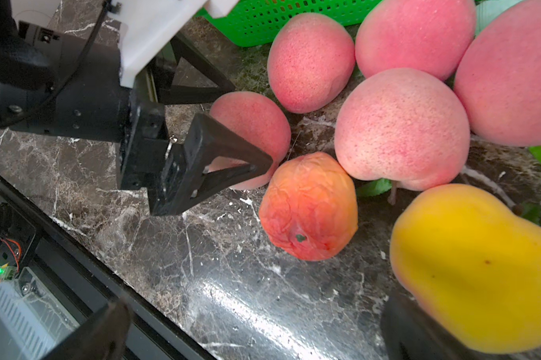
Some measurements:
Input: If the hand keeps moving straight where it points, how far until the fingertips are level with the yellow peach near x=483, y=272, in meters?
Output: 0.028m.
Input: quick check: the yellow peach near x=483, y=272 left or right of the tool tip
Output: Right.
